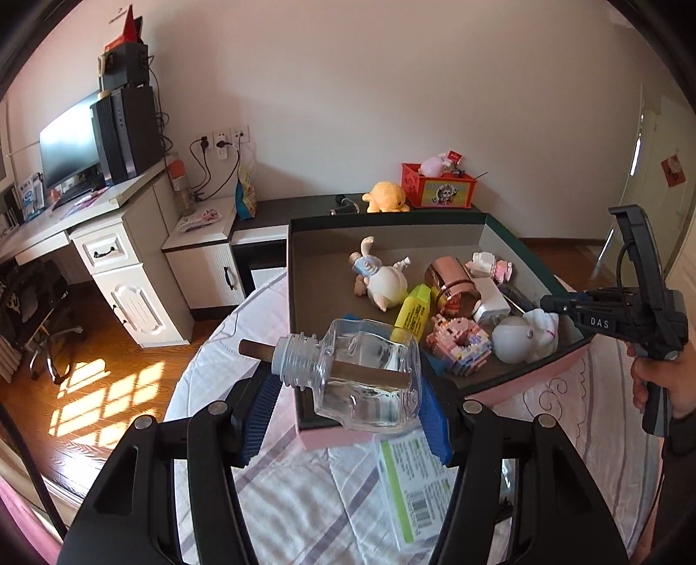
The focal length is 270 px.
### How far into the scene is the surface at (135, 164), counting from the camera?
0.691 m

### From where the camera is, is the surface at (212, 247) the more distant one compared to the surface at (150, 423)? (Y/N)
Y

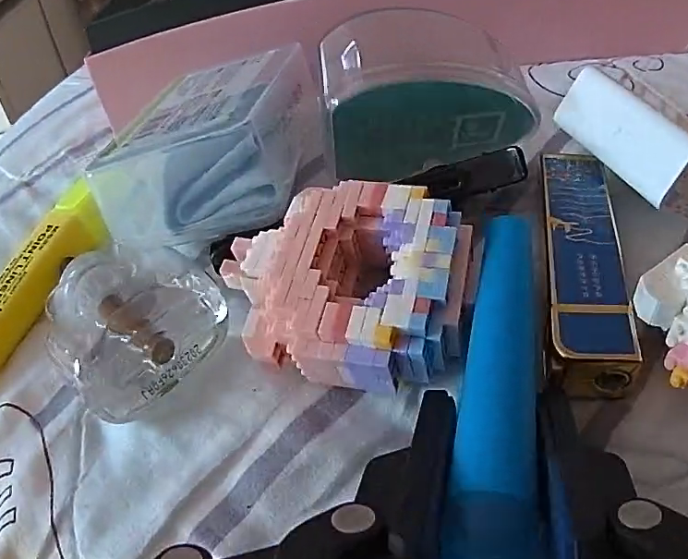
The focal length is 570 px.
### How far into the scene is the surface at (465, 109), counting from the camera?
0.171 m

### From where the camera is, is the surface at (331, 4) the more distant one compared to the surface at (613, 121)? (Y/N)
Y

